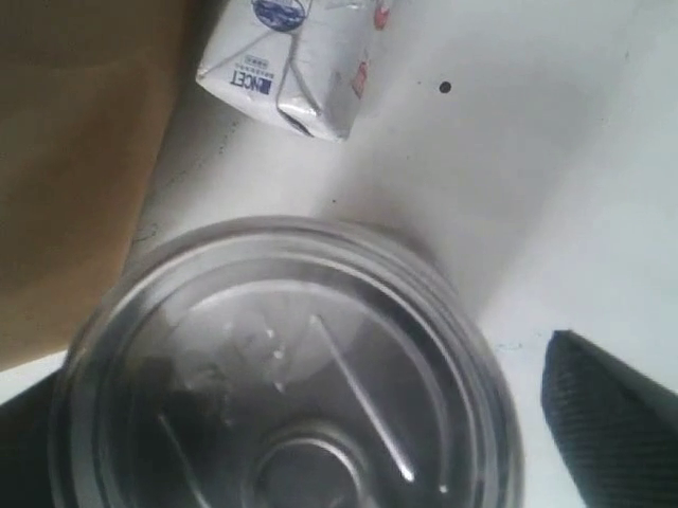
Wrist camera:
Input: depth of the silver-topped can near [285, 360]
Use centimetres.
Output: 9
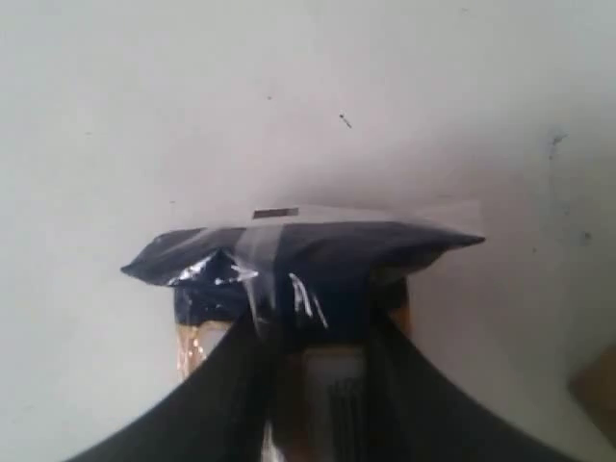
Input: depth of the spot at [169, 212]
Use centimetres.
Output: 17
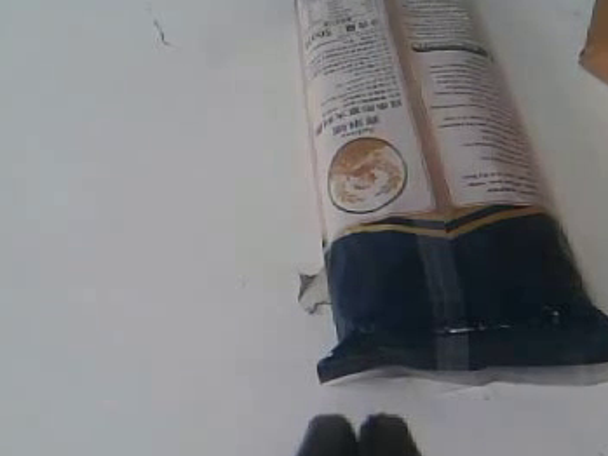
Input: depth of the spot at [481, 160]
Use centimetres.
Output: 32
